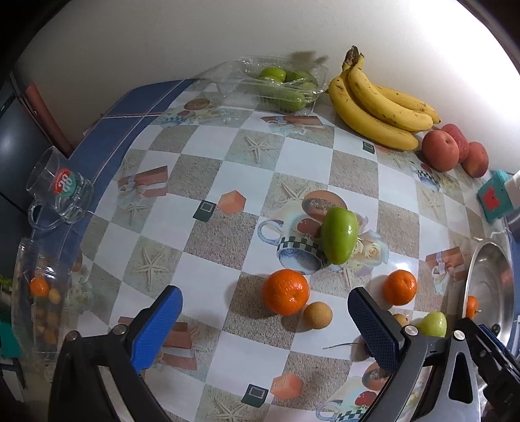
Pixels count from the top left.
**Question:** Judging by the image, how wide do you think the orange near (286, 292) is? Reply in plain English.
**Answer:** The physical width of the orange near (286, 292) comes out to 3.9 centimeters.

